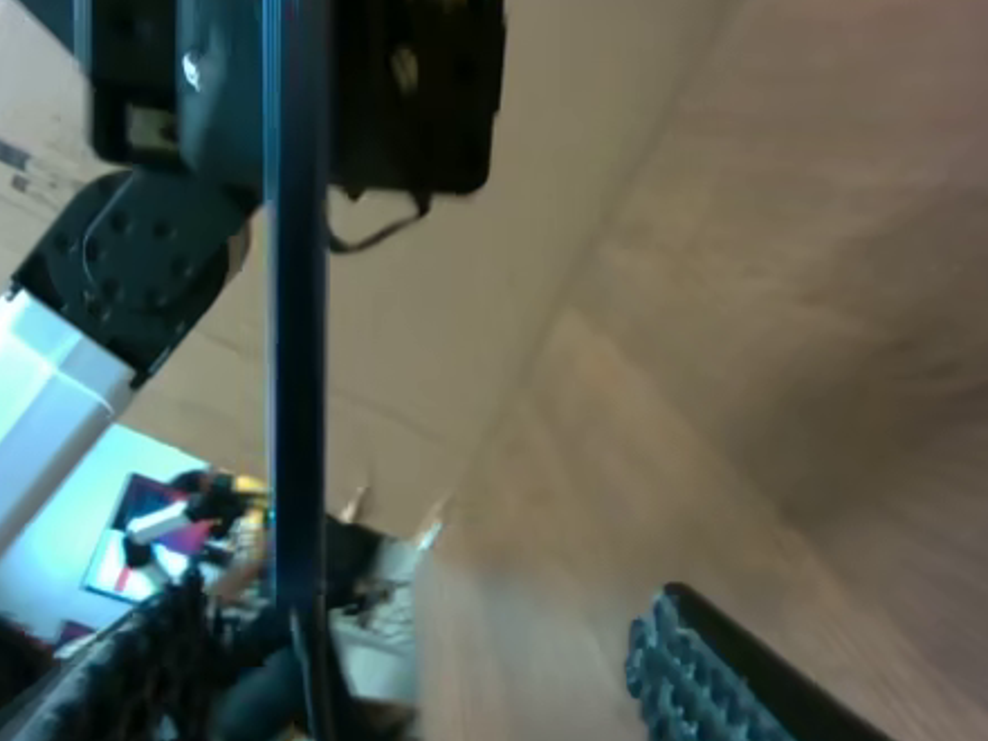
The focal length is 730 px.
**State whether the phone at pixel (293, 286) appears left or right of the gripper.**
Left

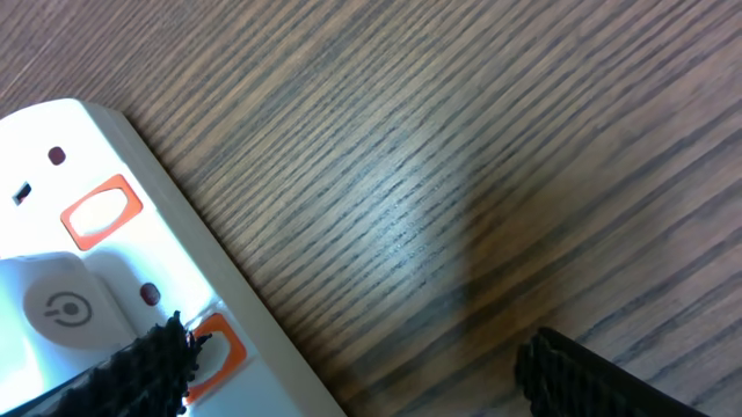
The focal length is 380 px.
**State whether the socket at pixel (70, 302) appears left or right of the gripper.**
Left

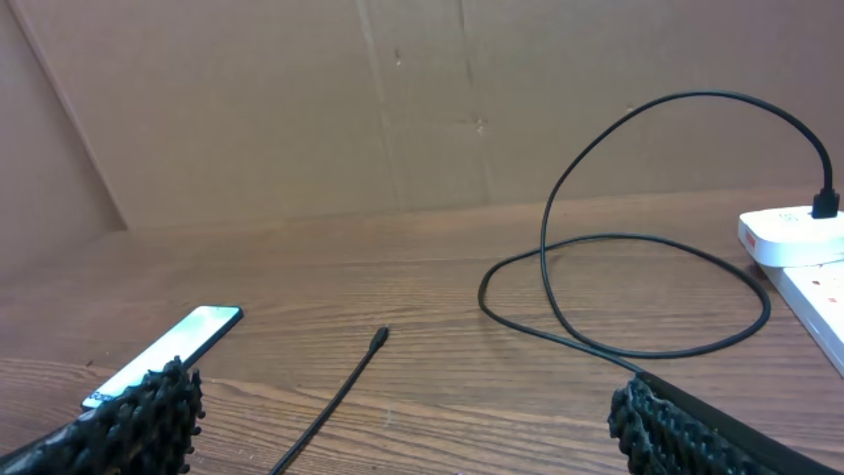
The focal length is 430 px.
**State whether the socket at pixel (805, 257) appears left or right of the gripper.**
Right

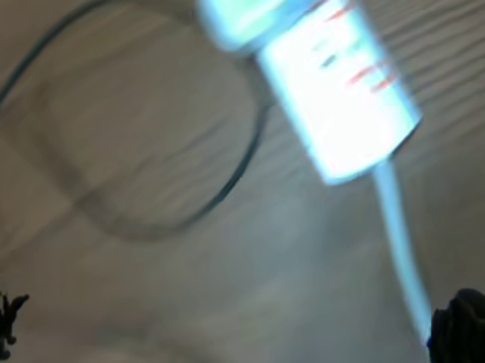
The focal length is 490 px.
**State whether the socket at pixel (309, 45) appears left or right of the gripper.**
Right

